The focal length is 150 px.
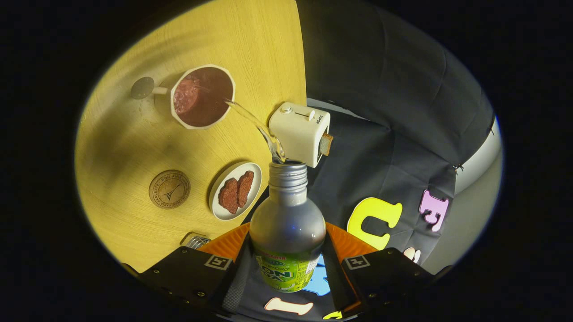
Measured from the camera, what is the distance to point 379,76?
52.0 centimetres

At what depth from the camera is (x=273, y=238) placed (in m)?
0.091

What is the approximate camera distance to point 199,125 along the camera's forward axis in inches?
4.98

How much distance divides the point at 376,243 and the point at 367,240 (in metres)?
0.069

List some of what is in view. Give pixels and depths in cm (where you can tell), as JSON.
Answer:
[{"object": "cup", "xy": [202, 95]}, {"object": "bottle", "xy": [287, 228], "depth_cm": 9.2}, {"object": "small white plate", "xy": [221, 209], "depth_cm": 36.7}, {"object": "round wooden coaster", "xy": [169, 189], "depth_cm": 20.3}, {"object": "little white toaster", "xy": [298, 133], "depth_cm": 38.9}]

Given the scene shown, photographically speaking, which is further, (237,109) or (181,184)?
(237,109)

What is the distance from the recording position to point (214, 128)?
263 millimetres

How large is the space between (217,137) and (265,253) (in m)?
0.277

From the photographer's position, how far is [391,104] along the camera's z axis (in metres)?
0.644

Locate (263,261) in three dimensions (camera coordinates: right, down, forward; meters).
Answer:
(-0.024, 0.095, 0.101)

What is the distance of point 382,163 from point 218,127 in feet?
2.755

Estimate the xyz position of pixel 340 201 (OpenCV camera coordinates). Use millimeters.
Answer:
(244, 192, 665)

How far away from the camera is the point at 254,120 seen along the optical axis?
375 millimetres

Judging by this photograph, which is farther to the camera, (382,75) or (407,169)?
(407,169)

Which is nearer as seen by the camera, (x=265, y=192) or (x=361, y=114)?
(x=265, y=192)

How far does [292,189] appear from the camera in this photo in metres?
0.097

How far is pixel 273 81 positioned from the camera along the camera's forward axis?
35.7 cm

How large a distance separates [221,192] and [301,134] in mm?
272
